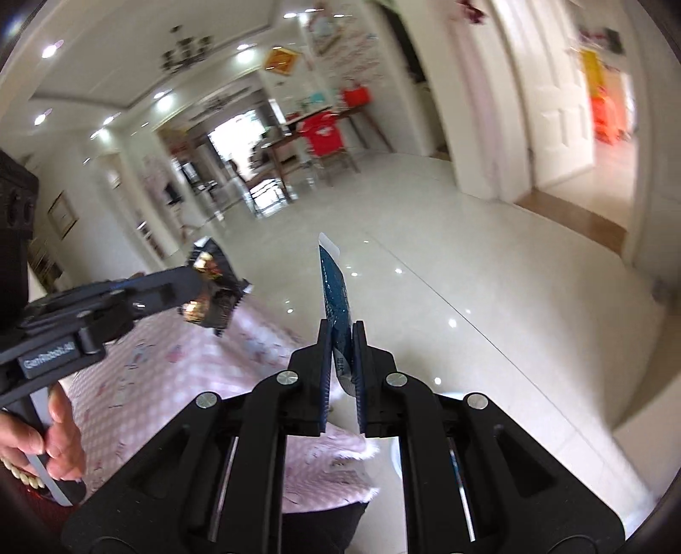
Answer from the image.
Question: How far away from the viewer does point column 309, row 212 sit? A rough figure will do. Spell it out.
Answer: Two hundred thirty-four centimetres

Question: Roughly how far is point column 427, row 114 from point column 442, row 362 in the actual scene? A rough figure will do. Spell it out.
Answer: Two hundred thirty-five centimetres

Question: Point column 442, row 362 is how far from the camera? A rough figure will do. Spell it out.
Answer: Eighty centimetres

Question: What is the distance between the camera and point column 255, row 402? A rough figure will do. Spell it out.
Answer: Six centimetres

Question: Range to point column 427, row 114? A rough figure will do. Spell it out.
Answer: Two hundred twenty-two centimetres

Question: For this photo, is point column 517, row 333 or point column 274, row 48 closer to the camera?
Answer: Point column 517, row 333

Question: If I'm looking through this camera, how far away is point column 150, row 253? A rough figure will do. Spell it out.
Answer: Two hundred seventy-one centimetres

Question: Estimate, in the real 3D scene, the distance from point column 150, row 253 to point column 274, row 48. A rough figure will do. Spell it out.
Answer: Three hundred sixty-four centimetres

